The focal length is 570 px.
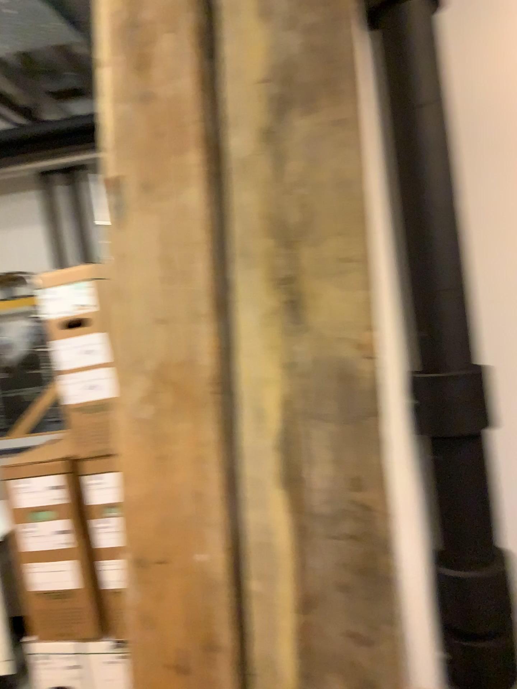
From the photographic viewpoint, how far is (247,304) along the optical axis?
107 centimetres

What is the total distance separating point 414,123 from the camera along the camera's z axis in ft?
4.83

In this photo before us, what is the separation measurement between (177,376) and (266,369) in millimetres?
226

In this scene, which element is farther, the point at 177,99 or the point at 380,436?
the point at 177,99

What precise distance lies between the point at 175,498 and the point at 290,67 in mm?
880

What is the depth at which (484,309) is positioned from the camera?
1.51 metres

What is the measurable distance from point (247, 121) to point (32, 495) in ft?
4.61

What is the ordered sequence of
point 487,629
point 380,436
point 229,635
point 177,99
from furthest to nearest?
point 487,629, point 177,99, point 229,635, point 380,436

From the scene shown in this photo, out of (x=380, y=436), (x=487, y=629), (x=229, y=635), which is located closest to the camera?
(x=380, y=436)

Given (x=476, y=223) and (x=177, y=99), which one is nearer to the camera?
(x=177, y=99)

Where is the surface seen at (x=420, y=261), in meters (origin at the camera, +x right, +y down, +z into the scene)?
(0.35, -0.16, 1.24)

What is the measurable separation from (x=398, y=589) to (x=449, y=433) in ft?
1.30

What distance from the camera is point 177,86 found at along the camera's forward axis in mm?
1179

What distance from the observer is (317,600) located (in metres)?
1.02

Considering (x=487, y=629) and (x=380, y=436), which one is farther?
(x=487, y=629)

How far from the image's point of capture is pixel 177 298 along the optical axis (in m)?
1.19

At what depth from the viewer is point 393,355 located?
107 centimetres

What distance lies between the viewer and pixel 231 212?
1108 millimetres

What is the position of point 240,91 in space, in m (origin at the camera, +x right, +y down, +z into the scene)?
(-0.03, -0.47, 1.11)

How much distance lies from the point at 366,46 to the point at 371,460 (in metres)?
0.76

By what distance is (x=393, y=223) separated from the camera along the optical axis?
1140mm

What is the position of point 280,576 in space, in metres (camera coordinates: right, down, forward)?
(0.04, 0.43, 1.04)

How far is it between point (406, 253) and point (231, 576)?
0.75 m
